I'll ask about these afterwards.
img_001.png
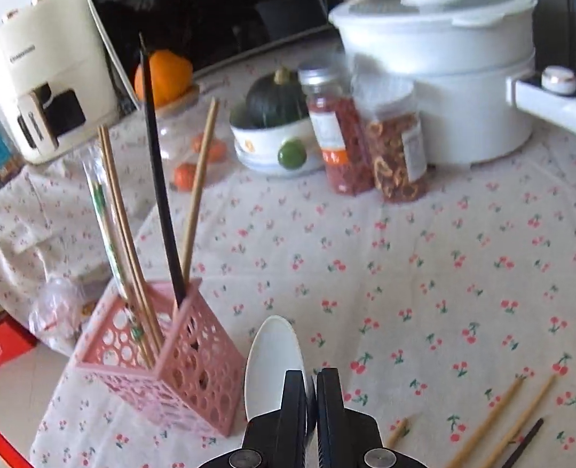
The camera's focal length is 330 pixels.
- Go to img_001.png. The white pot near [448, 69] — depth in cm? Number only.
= 33.0
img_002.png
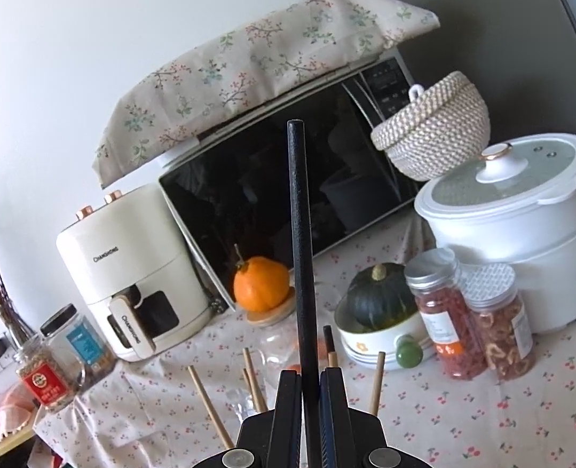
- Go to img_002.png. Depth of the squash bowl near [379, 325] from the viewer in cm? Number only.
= 48.1
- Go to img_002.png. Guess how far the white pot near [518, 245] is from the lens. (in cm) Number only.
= 34.9
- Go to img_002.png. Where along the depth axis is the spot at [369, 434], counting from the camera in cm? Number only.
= 8.1
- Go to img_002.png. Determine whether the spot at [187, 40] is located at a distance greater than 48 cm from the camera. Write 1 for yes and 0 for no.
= 1
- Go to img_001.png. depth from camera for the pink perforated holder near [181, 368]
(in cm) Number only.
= 22.6
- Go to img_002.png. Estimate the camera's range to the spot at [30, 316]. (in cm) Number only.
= 88.5
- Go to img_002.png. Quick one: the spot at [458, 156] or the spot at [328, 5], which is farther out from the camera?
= spot at [328, 5]
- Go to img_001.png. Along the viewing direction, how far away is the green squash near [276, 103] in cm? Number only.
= 46.7
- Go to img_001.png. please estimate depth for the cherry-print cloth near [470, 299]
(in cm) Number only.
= 29.2
